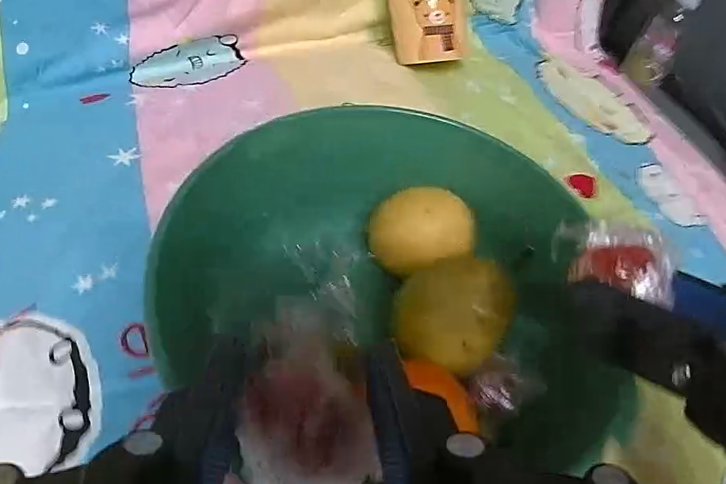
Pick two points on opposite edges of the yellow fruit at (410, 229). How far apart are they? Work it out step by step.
Actual span ≈ 5.8 cm
Edge pixels: (367, 245), (470, 209)
Apparent span = sqrt((470 - 367)^2 + (245 - 209)^2) = 109 px
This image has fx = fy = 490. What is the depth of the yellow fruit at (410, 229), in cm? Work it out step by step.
Depth = focal length * actual span / apparent span = 490 * 5.8 / 109 = 26.1 cm
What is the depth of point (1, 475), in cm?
6.3
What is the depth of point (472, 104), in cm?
39.3
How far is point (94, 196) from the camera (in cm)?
29.4
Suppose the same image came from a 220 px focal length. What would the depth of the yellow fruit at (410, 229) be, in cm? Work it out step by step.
Depth = focal length * actual span / apparent span = 220 * 5.8 / 109 = 11.7 cm
